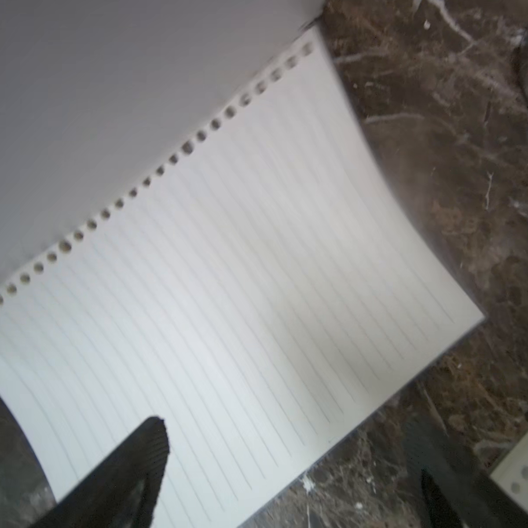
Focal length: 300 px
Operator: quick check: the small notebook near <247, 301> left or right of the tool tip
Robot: left
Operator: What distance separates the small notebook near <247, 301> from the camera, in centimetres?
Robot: 18.4
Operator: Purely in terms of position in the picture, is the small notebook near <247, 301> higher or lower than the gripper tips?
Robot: higher
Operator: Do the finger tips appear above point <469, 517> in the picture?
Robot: yes
